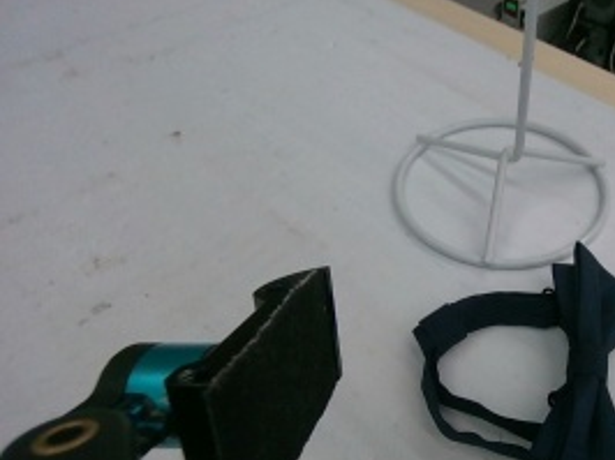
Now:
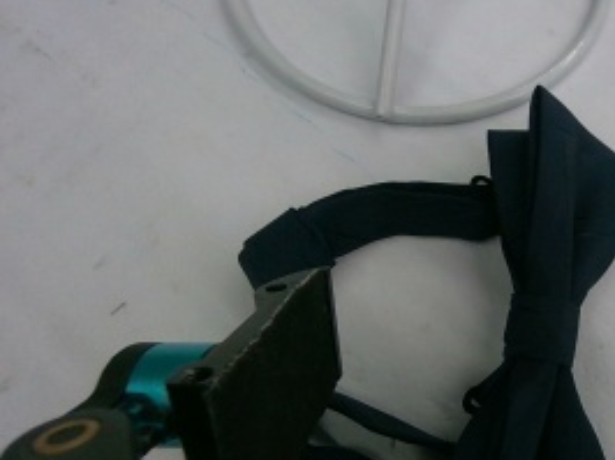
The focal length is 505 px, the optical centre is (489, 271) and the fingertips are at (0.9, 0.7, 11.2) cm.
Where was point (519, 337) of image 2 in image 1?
[575, 364]
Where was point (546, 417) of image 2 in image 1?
[595, 404]
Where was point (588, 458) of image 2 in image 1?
out of view
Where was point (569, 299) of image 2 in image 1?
[602, 347]
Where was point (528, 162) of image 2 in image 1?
[574, 279]
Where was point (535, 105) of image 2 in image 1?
[576, 250]
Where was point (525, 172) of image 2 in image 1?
[573, 283]
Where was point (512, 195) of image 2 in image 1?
[566, 295]
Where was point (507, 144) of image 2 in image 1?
[562, 270]
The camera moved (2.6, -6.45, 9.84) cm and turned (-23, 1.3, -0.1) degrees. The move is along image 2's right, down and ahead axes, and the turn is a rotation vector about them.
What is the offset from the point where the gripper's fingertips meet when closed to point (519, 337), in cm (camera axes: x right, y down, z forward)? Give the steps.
Match in image 1: (575, 364)
Lens distortion: small
With the camera's turn undone = (575, 364) rotated by (23, -1.3, 0.1) degrees = (564, 159)
Disparity in y = 159 - 337 = -178 px
Pixels from centre = 159 - 271 = -112 px
Depth = (focal length · move down - pixels from centre · move ahead) / disparity = (505 · (-6.45) - (-112) · 9.84) / (-178) = (-3257.25 - (-1102.08)) / (-178) = -2155.17 / (-178) = 12.1 cm
Right of the camera = (x - centre x) · depth / focal length = (519 - 489) · 12.1 / 505 = 0.7 cm
Down from the camera = (y - centre y) · depth / focal length = (337 - 271) · 12.1 / 505 = 1.6 cm
From the fingertips = (right, down, depth) - fingertips = (0.7, 1.6, 12.1) - (0.9, 0.7, 11.2) = (-0.2, 0.9, 0.9) cm
Between the fingers? maybe
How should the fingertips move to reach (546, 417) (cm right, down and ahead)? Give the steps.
Match in image 1: (595, 404)
Lens distortion: small
With the camera's turn undone = (595, 404) rotated by (23, -1.3, 0.1) degrees = (581, 198)
Disparity in y = 198 - 417 = -219 px
Pixels from centre = 198 - 271 = -73 px
Depth = (focal length · move down - pixels from centre · move ahead) / disparity = (505 · (-6.45) - (-73) · 9.84) / (-219) = (-3257.25 - (-718.32)) / (-219) = -2538.93 / (-219) = 11.6 cm
Right of the camera = (x - centre x) · depth / focal length = (546 - 489) · 11.6 / 505 = 1.3 cm
Down from the camera = (y - centre y) · depth / focal length = (417 - 271) · 11.6 / 505 = 3.4 cm
From the fingertips = (right, down, depth) - fingertips = (1.3, 3.4, 11.6) - (0.9, 0.7, 11.2) = (0.4, 2.7, 0.4) cm
Between the fingers? no
